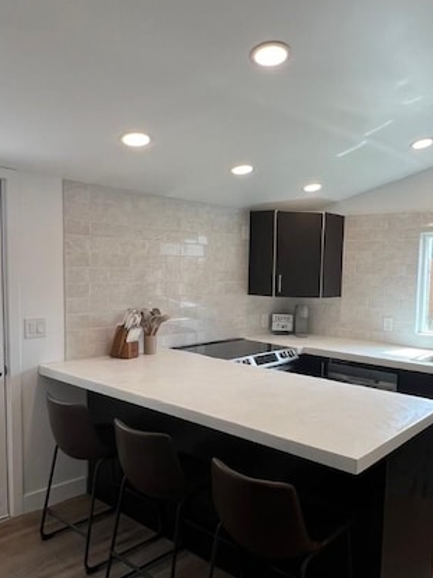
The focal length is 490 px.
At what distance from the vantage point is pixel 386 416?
185 centimetres

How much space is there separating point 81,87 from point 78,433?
1565 millimetres

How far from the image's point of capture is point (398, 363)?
3156 mm

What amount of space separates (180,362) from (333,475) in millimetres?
1419

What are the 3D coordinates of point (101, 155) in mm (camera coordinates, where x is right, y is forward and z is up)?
(-584, 2804, 704)

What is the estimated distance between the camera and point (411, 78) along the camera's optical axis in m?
2.22

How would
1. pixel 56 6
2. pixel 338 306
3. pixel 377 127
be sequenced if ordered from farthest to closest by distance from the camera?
1. pixel 338 306
2. pixel 377 127
3. pixel 56 6

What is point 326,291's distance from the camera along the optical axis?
4077 mm

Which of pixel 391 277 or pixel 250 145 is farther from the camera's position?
pixel 391 277

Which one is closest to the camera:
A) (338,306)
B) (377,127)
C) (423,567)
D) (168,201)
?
(423,567)

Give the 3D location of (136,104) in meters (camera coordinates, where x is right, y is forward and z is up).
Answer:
(-0.33, 2.28, 0.80)

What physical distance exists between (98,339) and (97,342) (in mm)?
20

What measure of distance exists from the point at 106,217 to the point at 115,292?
0.49 m

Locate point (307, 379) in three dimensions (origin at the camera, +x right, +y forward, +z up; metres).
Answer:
(0.49, 2.51, -0.48)

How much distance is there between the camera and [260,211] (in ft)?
13.5

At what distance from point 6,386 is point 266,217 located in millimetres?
2226

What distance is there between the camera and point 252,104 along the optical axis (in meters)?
2.37

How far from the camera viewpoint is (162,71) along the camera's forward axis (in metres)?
2.05

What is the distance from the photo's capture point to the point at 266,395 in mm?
2204

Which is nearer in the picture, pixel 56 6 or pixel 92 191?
pixel 56 6

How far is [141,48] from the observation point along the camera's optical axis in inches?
74.1

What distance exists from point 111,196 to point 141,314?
0.78 metres
